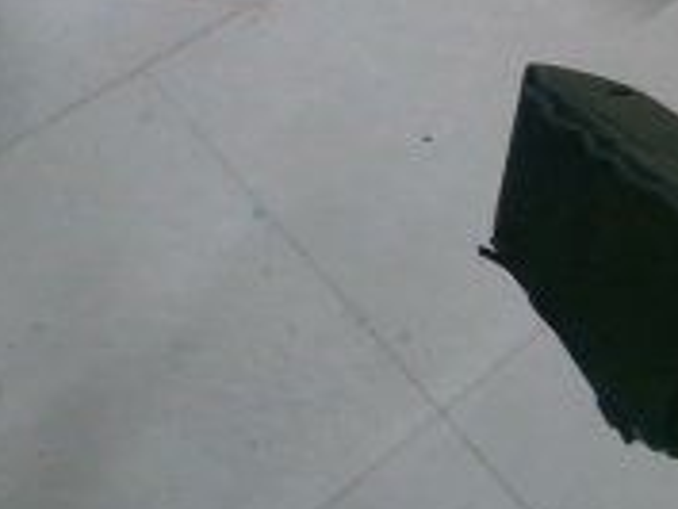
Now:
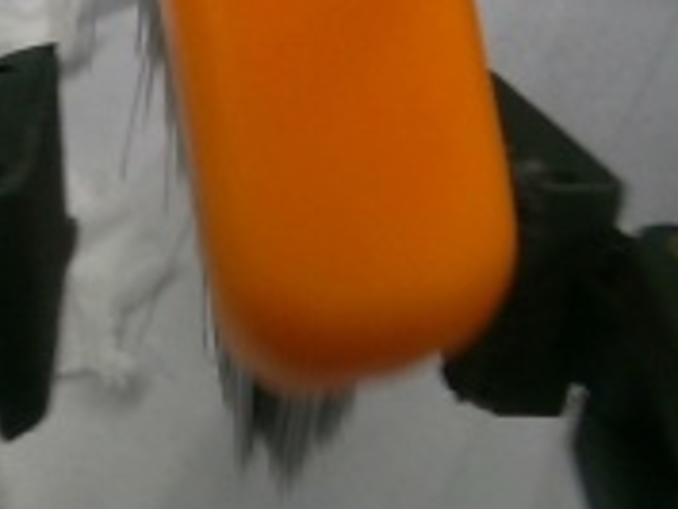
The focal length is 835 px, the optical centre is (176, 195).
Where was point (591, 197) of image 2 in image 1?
on the gripper
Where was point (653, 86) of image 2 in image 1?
out of view
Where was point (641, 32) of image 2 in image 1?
out of view
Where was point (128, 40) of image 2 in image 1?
out of view
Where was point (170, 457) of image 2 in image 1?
out of view
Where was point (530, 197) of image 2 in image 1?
on the gripper
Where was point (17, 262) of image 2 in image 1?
on the gripper
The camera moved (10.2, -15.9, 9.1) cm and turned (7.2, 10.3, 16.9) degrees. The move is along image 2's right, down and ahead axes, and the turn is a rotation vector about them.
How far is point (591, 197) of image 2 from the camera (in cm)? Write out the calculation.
In image 1: it moves with the camera, so can't triangulate
Depth by eye ≈ 8.1 cm
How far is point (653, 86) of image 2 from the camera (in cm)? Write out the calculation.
In image 1: out of view, so can't triangulate
Depth by eye ≈ 21.7 cm
